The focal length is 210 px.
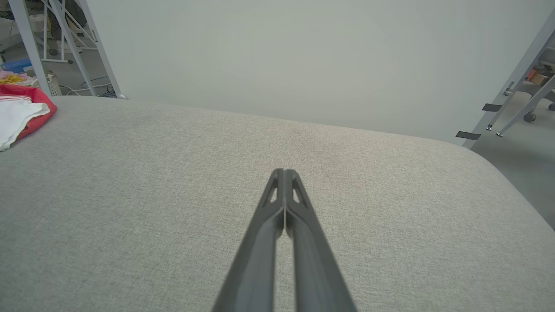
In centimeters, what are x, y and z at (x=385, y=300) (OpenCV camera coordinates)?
(10.1, 13.5, 19.2)

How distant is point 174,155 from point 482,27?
2.306 ft

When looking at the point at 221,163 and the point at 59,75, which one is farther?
the point at 59,75

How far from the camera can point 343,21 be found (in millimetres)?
506

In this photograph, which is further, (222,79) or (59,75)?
(59,75)

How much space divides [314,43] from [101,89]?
1.512 m

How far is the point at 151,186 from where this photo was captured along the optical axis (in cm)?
27.3

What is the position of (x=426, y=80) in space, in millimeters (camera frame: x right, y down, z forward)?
(397, -198, 551)

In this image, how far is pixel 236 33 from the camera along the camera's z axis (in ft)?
1.874

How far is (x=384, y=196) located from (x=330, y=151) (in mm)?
112

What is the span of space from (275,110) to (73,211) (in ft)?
1.811

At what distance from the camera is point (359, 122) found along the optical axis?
66.1 cm

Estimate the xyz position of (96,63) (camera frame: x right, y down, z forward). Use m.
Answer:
(-1.605, -0.824, 1.835)

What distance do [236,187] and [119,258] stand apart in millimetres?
141

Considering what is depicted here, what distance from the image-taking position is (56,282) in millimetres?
186

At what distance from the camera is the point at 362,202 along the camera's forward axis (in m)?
0.277

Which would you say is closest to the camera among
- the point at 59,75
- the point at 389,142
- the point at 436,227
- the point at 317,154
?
the point at 436,227

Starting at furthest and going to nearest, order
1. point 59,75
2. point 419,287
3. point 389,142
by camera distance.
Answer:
point 59,75, point 389,142, point 419,287

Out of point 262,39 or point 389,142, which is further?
point 262,39

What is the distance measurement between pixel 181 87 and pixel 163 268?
645mm

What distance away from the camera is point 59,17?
3.372 feet

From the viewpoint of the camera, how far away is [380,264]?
0.709ft

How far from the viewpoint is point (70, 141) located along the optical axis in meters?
0.338
